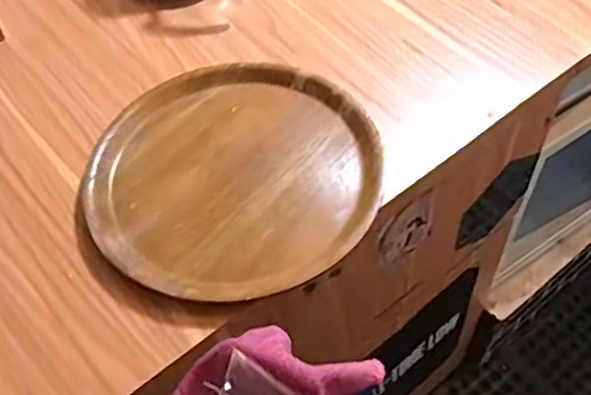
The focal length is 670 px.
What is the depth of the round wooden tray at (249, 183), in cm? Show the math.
Endpoints: (78, 189), (382, 189)
Actual size ≈ 30.9 cm
Apparent size = 382 - 78 = 304 px
Distance = focal length * actual size / apparent size = 670 * 30.9 / 304 = 68.1 cm
